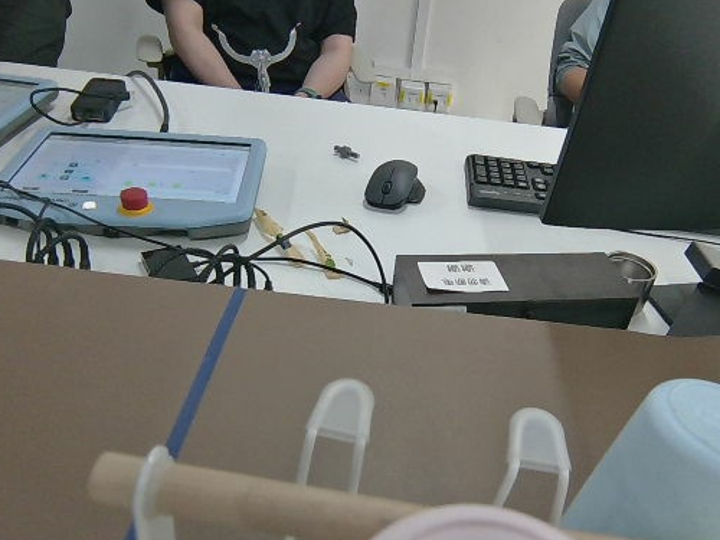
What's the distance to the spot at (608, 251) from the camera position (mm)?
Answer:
The spot at (608, 251) sits about 820mm away.
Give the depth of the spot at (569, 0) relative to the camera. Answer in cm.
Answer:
It's about 161.2cm away.
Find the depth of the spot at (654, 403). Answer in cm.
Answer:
23.5cm or so.
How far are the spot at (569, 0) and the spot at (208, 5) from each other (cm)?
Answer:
approx 86.9cm
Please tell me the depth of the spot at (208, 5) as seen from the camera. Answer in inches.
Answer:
Somewhere near 63.2in.
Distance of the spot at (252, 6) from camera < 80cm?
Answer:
No
